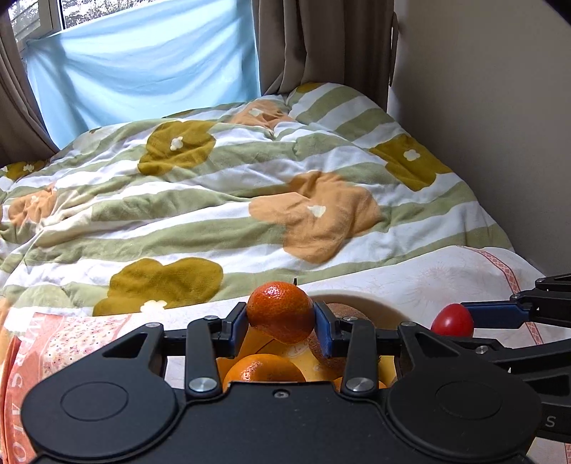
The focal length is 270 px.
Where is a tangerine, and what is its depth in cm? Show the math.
Location: (280, 312)
Edge pixels: (270, 335), (295, 285)
Size in the image = sqrt((295 - 270)^2 + (335 - 285)^2) = 56 px
True size ≈ 2.9 cm
Distance from the camera = focal length * true size / size in the image = 270 * 2.9 / 56 = 14.0 cm
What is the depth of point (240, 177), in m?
0.630
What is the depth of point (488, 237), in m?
0.470
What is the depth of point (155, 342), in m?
0.081
